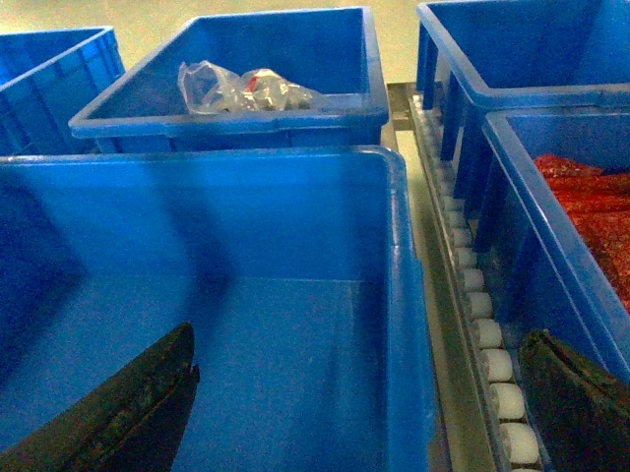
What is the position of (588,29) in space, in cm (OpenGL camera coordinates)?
(50.1, 40.3, -74.4)

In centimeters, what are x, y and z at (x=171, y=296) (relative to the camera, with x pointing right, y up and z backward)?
(-17.1, -6.1, -45.1)

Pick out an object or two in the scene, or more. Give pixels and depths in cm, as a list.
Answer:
- roller rail [487, 335]: 40.5 cm

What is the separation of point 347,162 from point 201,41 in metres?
0.613

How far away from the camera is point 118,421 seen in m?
0.070

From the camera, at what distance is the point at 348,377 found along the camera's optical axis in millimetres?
365

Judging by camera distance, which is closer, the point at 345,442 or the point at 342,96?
the point at 345,442

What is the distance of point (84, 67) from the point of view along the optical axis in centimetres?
73.3

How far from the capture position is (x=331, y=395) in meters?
0.354

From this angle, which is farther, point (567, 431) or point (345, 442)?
point (345, 442)

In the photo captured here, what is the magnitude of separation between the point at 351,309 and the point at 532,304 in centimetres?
16.8

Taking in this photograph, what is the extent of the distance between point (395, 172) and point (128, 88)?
423 millimetres

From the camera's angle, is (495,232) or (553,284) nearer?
(553,284)

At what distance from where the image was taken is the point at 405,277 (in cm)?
22.8

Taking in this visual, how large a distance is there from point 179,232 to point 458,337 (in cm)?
32.1

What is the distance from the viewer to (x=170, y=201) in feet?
1.269

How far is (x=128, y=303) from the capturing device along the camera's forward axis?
451 mm

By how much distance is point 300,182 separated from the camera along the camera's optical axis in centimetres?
35.5
